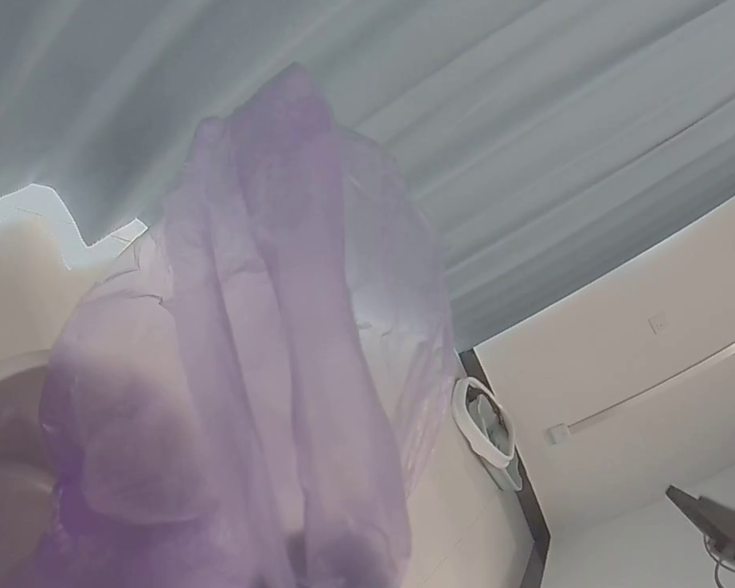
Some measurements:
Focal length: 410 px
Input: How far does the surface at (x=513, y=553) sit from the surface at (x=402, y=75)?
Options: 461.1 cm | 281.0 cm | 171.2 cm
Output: 171.2 cm
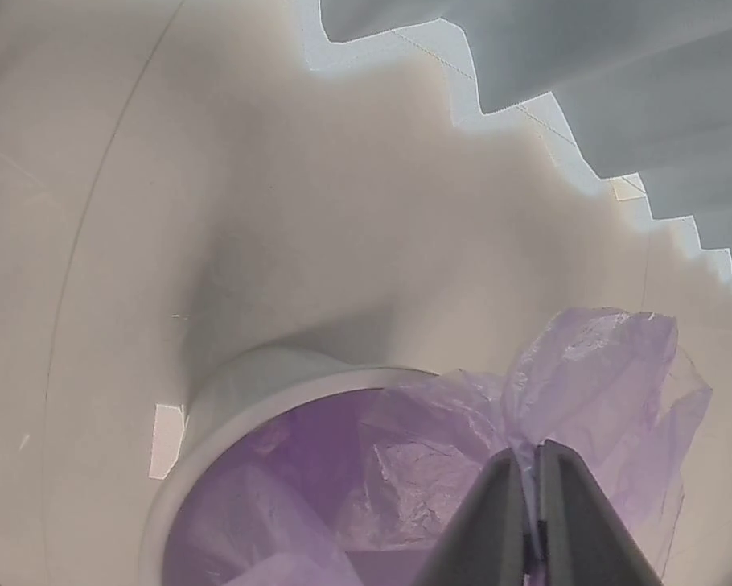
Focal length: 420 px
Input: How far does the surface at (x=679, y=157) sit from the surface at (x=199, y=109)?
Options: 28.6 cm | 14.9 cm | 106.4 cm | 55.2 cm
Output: 55.2 cm
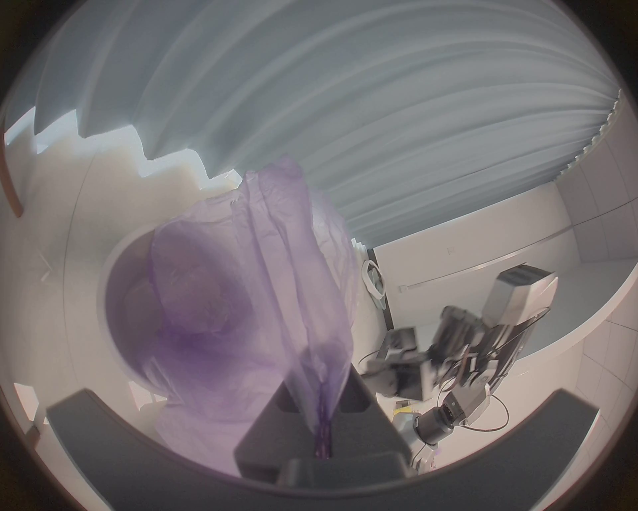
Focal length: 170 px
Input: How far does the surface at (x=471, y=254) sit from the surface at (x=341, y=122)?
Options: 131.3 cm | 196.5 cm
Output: 196.5 cm
